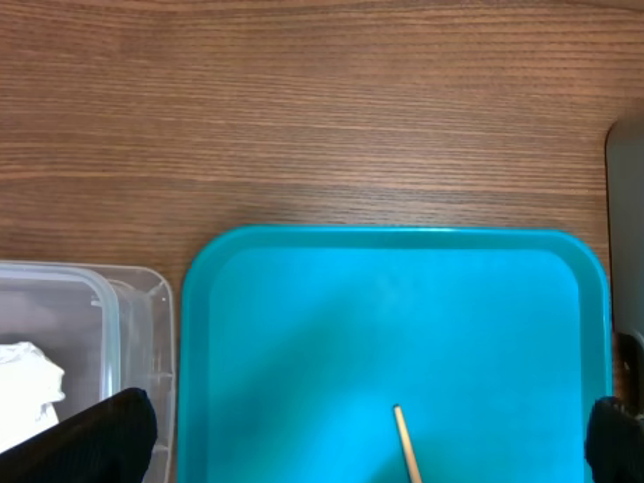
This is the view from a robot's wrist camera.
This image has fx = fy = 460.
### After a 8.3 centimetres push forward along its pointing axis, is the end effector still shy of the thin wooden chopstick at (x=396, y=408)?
Yes

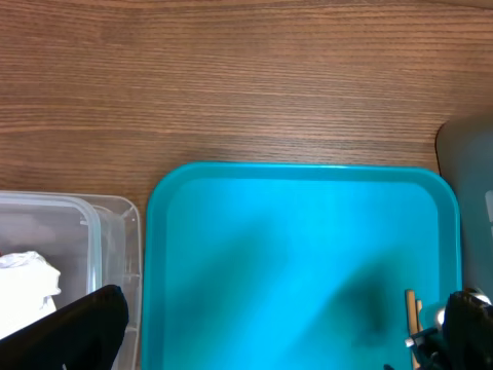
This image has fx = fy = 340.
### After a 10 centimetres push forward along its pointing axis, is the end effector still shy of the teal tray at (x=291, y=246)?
Yes

